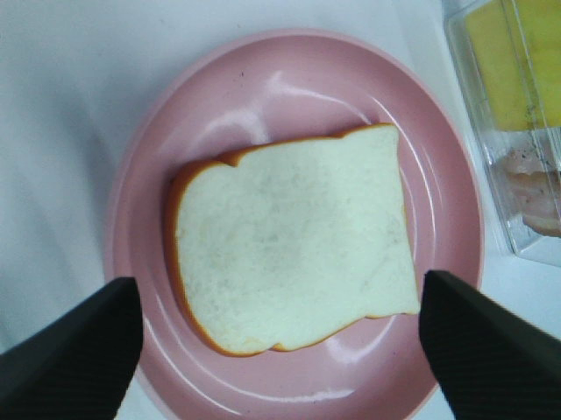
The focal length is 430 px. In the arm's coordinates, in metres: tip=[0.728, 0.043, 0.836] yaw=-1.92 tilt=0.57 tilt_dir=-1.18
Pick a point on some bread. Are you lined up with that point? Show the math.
Bread: at (287, 242)
Going straight down, the gripper lands at: (199, 263)
Offset right in the image ≈ 0.042 m
Offset up in the image ≈ 0.009 m
Image right, in the arm's axes = (cos(yaw), sin(yaw)) = (cos(-1.92), sin(-1.92)) = (-0.342, -0.940)
Image up, in the arm's axes = (-sin(yaw), cos(yaw)) = (0.940, -0.342)
Move = offset right · image right + offset up · image up = 0.042 · (-0.342, -0.940) + 0.009 · (0.940, -0.342) = (-0.006, -0.043) m
Goal = tip + move = (0.728, 0.043) + (-0.006, -0.043) = (0.722, 0.000) m
Distance to move = √((-0.006)² + (-0.043)²) = 0.043 m
Lined up (within 0.02 m)? 0.043 ≥ 0.02, so no
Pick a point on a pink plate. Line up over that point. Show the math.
Pink plate: at (277, 85)
Going straight down, the gripper lands at: (199, 263)
Offset right in the image ≈ 0.044 m
Offset up in the image ≈ 0.089 m
Image right, in the arm's axes = (cos(yaw), sin(yaw)) = (cos(-1.92), sin(-1.92)) = (-0.342, -0.940)
Image up, in the arm's axes = (-sin(yaw), cos(yaw)) = (0.940, -0.342)
Move = offset right · image right + offset up · image up = 0.044 · (-0.342, -0.940) + 0.089 · (0.940, -0.342) = (0.069, -0.072) m
Goal = tip + move = (0.728, 0.043) + (0.069, -0.072) = (0.797, -0.029) m
Distance to move = √(0.069² + (-0.072)²) = 0.100 m
Lined up before the move (within 0.02 m)? 0.100 ≥ 0.02, so no
